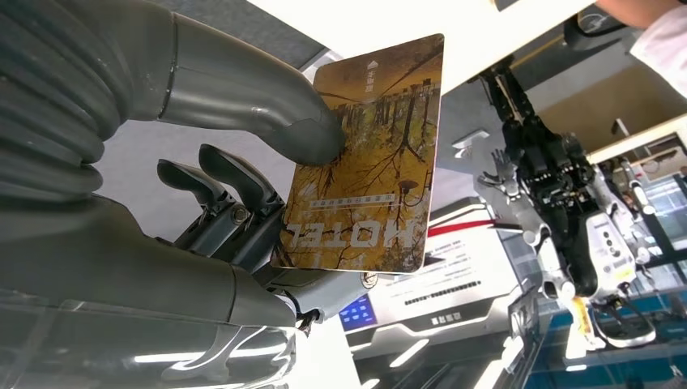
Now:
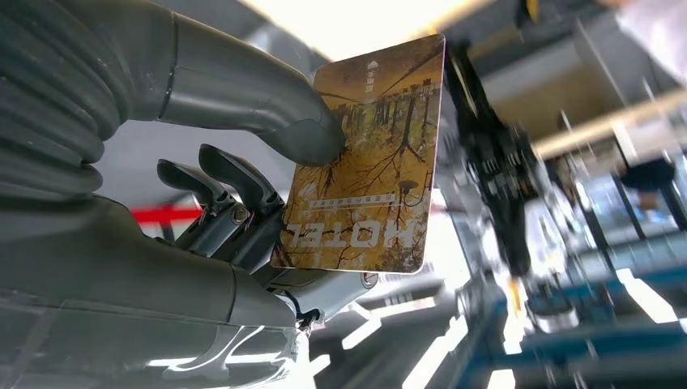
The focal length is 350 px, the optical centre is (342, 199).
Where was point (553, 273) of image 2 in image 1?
[623, 288]
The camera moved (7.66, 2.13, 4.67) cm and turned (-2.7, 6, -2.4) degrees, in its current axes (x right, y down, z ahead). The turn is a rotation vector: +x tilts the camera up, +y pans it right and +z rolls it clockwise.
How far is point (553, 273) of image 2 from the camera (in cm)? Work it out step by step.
In image 1: (623, 288)
Lens distortion: small
Corrected for the turn = (623, 288) rotated by (2.7, -6, 2.4) degrees = (561, 275)
Parallax in x = 561 - 553 = 8 px, too small to triangulate
Depth: about 185.7 cm
